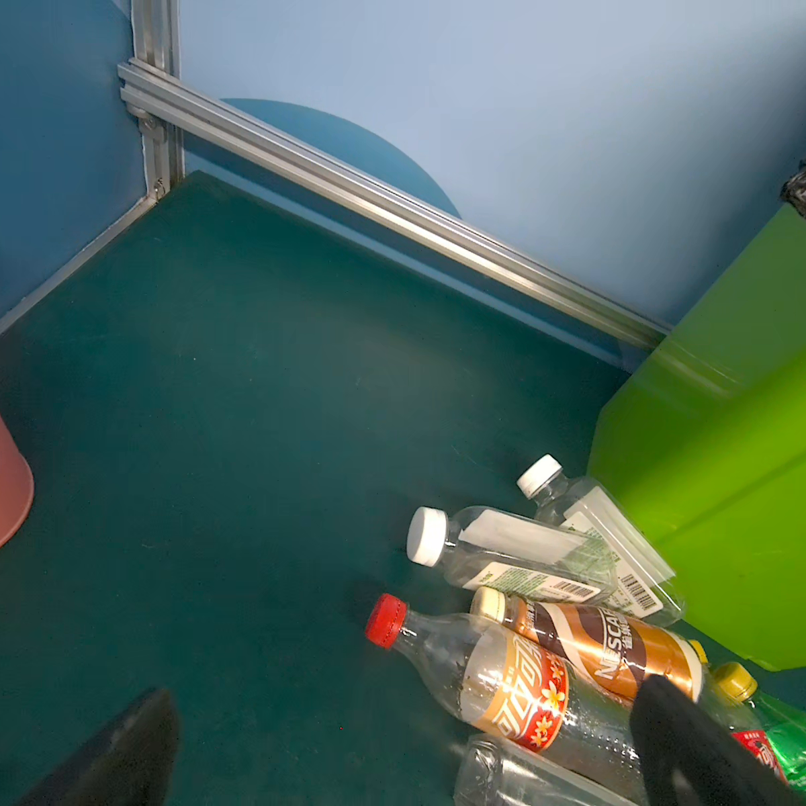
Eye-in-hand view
[request] If the white-capped bottle near (579, 508) shifted slightly left in the frame, would the horizontal distance between the white-capped bottle near (579, 508) and the white cap near (428, 530) shrink?
1: no
2: yes
[reply] 2
[request] If a robot asked for the leftmost of the white cap near (428, 530) and the white-capped bottle near (579, 508) picked the white cap near (428, 530), did it make a mistake?
1: yes
2: no
[reply] 2
